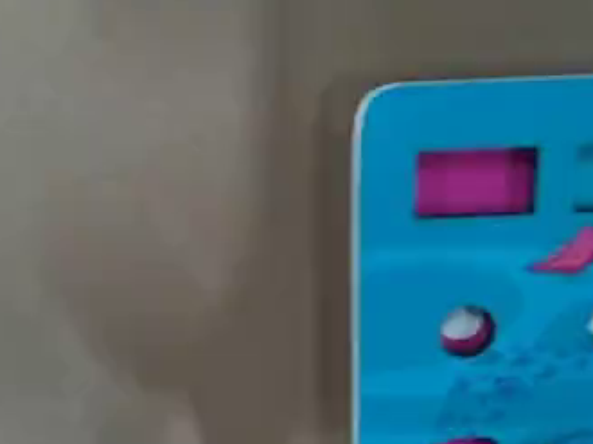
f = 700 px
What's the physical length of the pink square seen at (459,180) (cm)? 2.5 cm
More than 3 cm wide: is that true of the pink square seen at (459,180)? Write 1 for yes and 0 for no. 0
